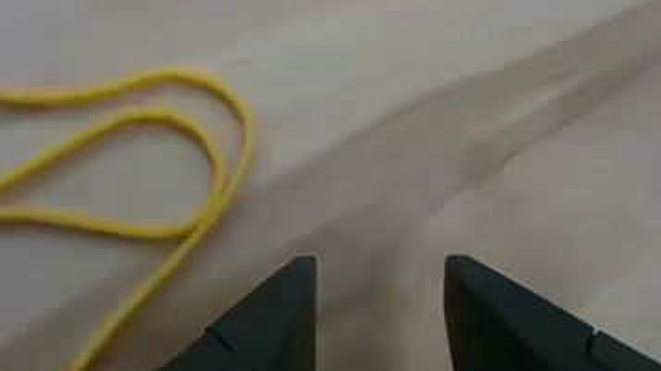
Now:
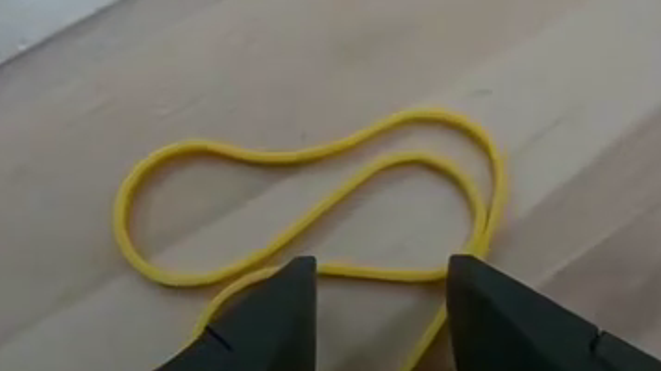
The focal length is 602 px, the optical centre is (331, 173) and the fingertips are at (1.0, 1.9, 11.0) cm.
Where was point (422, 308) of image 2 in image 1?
[147, 262]
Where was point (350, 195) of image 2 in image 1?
[87, 145]
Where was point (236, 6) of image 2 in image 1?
out of view
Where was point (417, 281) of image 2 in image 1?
[149, 237]
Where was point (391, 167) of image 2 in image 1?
[137, 123]
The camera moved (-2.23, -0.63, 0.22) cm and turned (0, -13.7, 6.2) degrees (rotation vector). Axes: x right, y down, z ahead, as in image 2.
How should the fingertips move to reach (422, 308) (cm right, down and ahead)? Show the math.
Same point in image 1: (147, 262)
Lens distortion: small
Without the rotation = (147, 262) rotated by (0, 13.7, -6.2) degrees = (306, 269)
Parallax in x = 306 - 422 = -116 px
Pixels from centre = 306 - 331 = -25 px
Depth = (focal length * move right - pixels from centre * move ahead) / parallax = (602 * (-2.23) - (-25) * 0.22) / (-116) = (-1342.46 - (-5.5)) / (-116) = -1336.96 / (-116) = 11.5 cm
Right of the camera = (x - centre x) * depth / focal length = (422 - 331) * 11.5 / 602 = 1.7 cm
Down from the camera = (y - centre y) * depth / focal length = (308 - 173) * 11.5 / 602 = 2.6 cm
From the fingertips = (right, down, depth) - fingertips = (1.7, 2.6, 11.5) - (1.0, 1.9, 11.0) = (0.7, 0.7, 0.5) cm
Would the fingertips close on that exact spot? yes
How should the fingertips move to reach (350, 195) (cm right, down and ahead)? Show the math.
Same point in image 1: (87, 145)
Lens distortion: small
Without the rotation = (87, 145) rotated by (0, 13.7, -6.2) degrees = (241, 164)
Parallax in x = 241 - 350 = -109 px
Pixels from centre = 241 - 331 = -90 px
Depth = (focal length * move right - pixels from centre * move ahead) / parallax = (602 * (-2.23) - (-90) * 0.22) / (-109) = (-1342.46 - (-19.8)) / (-109) = -1322.66 / (-109) = 12.1 cm
Right of the camera = (x - centre x) * depth / focal length = (350 - 331) * 12.1 / 602 = 0.4 cm
Down from the camera = (y - centre y) * depth / focal length = (195 - 173) * 12.1 / 602 = 0.4 cm
From the fingertips = (right, down, depth) - fingertips = (0.4, 0.4, 12.1) - (1.0, 1.9, 11.0) = (-0.6, -1.5, 1.1) cm
Would the fingertips close on that exact spot? no
